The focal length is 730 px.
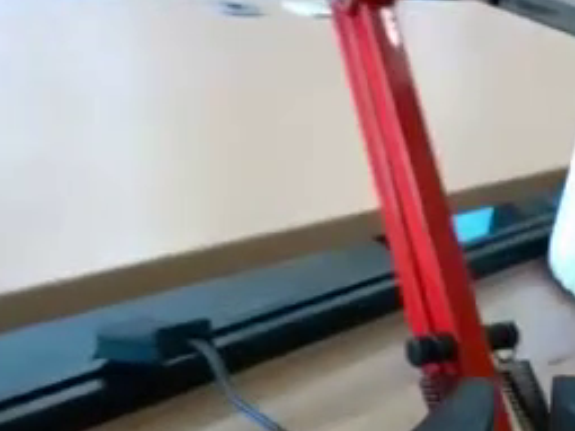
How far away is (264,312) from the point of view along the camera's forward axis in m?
0.391

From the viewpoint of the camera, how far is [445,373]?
0.178 metres

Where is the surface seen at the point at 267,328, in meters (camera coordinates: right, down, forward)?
(-0.009, 0.057, 0.378)

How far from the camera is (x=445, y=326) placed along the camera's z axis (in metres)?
0.181

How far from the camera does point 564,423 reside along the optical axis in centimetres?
8.4

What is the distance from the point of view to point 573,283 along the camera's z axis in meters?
0.453

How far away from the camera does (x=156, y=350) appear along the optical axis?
1.093ft

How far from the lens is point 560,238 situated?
46.4 centimetres

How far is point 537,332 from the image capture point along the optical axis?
417 millimetres

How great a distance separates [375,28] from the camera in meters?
0.209
